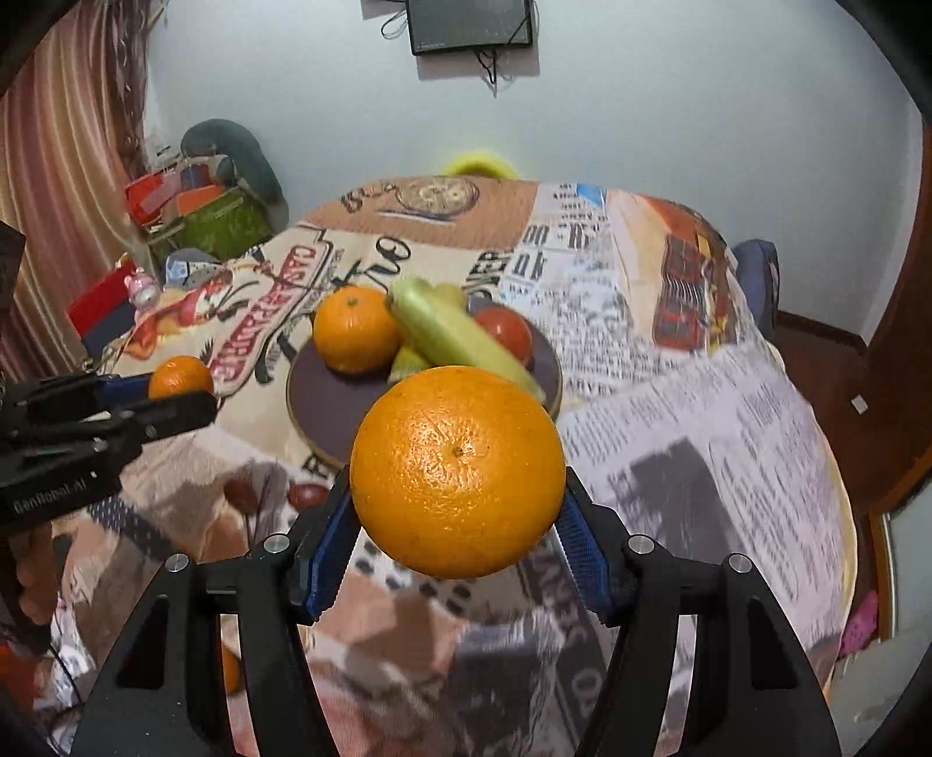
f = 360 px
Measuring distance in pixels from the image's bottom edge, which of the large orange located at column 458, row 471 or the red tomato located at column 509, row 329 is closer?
the large orange
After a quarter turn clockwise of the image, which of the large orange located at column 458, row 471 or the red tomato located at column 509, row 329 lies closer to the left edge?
the large orange
